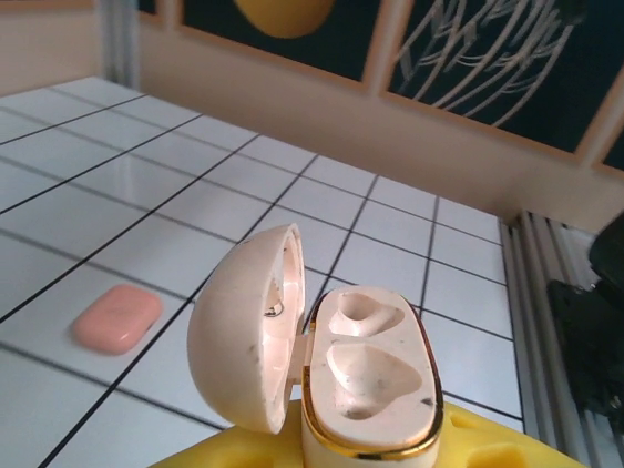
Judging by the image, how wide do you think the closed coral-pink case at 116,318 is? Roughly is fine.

2 inches

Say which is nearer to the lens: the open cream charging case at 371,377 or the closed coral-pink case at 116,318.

the open cream charging case

